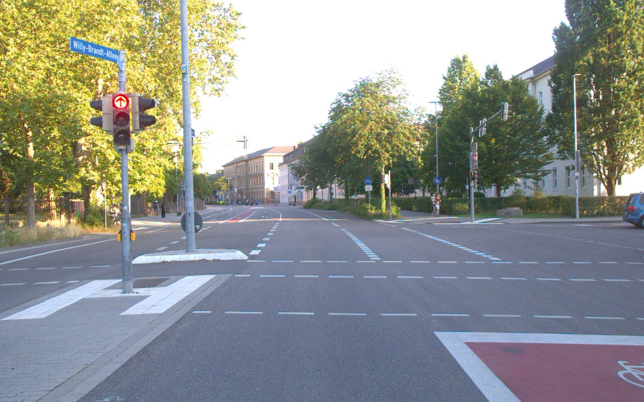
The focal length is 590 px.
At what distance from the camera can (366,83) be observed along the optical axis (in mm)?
52304

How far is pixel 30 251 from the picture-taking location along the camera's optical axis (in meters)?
21.0

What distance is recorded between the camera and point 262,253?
17.3 meters

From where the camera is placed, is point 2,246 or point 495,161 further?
point 495,161

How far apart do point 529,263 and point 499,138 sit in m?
31.0

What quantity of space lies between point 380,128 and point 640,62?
17192mm

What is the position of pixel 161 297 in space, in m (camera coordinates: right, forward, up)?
(-2.53, 9.40, -1.45)

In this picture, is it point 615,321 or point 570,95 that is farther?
point 570,95

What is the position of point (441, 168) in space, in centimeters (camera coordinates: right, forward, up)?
(956, 4748, 251)

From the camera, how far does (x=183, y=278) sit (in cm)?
1168

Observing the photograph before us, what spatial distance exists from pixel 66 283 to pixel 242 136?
3025 centimetres

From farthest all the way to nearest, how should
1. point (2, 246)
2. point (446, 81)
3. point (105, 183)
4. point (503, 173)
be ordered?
point (446, 81)
point (503, 173)
point (105, 183)
point (2, 246)

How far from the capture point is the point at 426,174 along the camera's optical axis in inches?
2237

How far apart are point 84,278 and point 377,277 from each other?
6175 mm

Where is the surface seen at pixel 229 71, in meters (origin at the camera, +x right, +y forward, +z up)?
(-6.55, 42.24, 8.75)

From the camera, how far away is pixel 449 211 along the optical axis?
4634 centimetres

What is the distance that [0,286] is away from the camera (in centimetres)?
1191

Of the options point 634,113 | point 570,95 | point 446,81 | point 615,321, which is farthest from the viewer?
point 446,81

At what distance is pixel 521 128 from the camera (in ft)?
146

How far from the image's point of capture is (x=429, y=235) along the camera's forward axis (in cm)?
2468

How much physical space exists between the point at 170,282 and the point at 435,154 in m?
44.1

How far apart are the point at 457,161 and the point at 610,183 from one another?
10773 millimetres

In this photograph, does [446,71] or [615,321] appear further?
[446,71]
